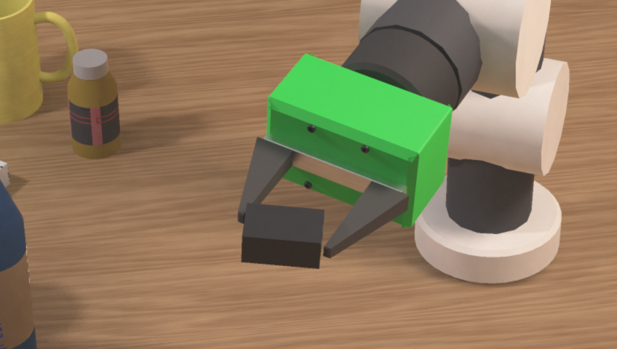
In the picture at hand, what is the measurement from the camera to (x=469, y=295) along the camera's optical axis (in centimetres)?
168.4

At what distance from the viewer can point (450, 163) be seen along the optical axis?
1.683 meters

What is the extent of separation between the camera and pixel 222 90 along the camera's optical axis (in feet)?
6.320

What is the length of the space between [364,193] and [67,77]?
2.553ft

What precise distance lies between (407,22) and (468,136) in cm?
40.7

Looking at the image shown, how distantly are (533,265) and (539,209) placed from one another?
5.2 centimetres

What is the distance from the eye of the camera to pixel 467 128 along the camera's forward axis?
5.335ft

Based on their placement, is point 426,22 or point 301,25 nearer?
point 426,22

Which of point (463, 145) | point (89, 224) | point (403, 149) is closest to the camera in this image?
point (403, 149)

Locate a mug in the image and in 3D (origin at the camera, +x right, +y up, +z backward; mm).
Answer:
(25, 58), at (-253, 104, -1859)

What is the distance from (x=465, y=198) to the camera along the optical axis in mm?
1681

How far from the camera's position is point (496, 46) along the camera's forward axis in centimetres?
124.8

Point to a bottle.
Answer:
(93, 106)

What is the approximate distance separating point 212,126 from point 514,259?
342mm

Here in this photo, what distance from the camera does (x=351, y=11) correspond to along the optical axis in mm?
2039

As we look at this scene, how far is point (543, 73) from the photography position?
1620mm

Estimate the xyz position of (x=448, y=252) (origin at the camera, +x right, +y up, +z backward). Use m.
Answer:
(0.114, -0.063, -1.686)

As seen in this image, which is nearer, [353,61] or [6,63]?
[353,61]

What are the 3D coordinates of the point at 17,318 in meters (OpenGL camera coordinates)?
(-0.219, -0.108, -1.560)
